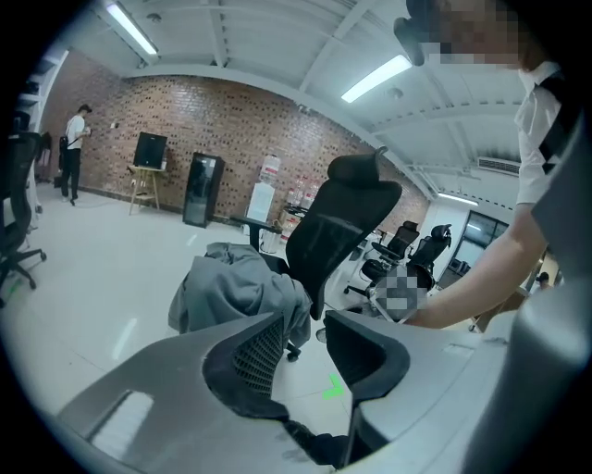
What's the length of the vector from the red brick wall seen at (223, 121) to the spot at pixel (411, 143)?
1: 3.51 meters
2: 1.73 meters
1
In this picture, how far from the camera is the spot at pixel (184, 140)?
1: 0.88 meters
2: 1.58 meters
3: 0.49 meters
2
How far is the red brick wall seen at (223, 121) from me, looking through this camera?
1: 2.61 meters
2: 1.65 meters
2
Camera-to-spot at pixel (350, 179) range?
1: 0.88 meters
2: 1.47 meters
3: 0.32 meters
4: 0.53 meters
4
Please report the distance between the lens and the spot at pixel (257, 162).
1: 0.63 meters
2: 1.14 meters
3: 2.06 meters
3
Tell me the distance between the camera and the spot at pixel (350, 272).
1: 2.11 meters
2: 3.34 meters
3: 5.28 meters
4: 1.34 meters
1
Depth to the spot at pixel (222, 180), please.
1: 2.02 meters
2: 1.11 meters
1
